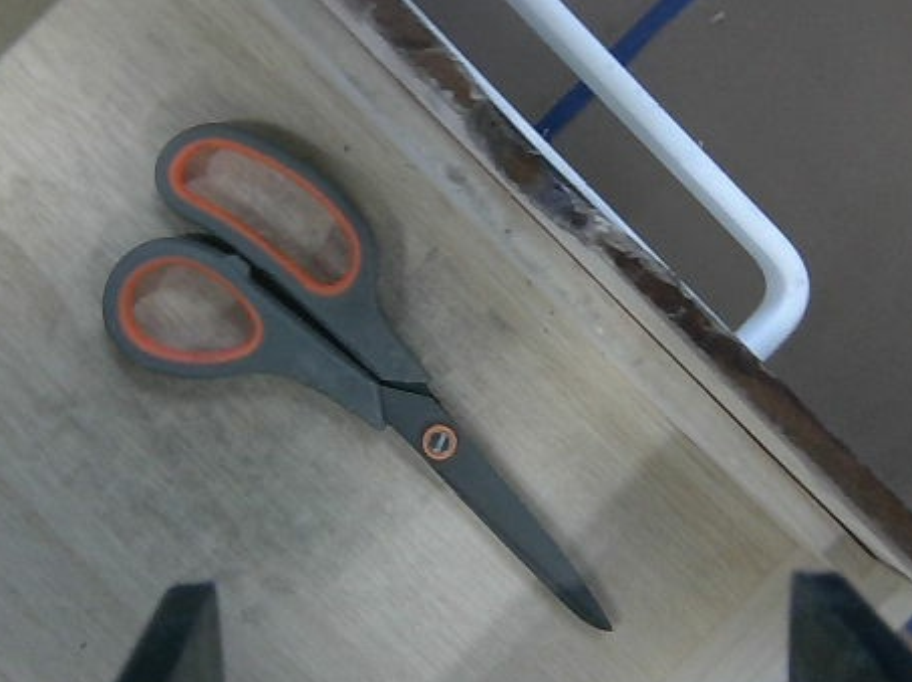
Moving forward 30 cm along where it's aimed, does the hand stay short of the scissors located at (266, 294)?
No.
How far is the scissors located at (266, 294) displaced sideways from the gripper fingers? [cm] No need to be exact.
6 cm to the left, approximately.
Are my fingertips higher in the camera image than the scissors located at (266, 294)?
No.
